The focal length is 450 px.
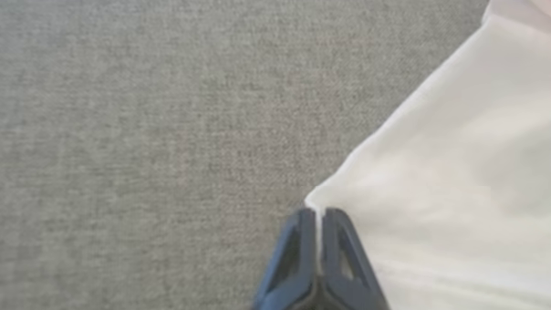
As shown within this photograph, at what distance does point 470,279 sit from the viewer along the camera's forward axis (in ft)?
0.303

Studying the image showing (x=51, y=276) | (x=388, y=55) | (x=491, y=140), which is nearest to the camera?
(x=51, y=276)

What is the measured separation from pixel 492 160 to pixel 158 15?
0.100 m

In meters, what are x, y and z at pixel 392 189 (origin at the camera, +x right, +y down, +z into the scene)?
(0.028, 0.008, 0.104)

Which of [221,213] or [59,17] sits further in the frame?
[59,17]

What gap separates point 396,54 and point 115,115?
0.081 m

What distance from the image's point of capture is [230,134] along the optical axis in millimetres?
112

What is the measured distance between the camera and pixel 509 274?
9.3 cm

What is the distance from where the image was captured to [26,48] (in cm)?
12.2

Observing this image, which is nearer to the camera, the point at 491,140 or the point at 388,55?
the point at 491,140

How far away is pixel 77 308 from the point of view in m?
0.088

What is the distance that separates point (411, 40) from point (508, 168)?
52 millimetres

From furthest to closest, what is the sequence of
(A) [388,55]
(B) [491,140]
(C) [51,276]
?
(A) [388,55] > (B) [491,140] > (C) [51,276]

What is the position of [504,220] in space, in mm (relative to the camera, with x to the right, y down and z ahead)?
(55, 16, 102)

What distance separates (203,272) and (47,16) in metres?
0.086

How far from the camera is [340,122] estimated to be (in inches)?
4.62

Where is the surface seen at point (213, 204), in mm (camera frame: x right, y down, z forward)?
(-14, 11, 102)

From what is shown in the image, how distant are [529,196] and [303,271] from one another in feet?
0.208

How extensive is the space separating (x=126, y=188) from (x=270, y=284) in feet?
0.138

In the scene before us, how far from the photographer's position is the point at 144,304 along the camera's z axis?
8.9cm

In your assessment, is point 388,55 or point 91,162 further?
point 388,55

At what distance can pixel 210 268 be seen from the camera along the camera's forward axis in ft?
0.308

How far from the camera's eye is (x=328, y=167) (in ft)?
0.359
